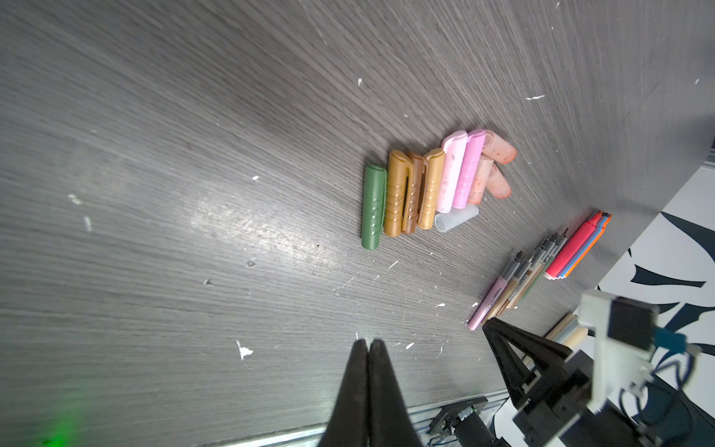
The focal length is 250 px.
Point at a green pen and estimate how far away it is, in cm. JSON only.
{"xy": [375, 174], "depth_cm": 15.4}
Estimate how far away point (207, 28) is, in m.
0.098
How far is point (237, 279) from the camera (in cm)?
15.4
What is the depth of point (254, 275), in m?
0.159
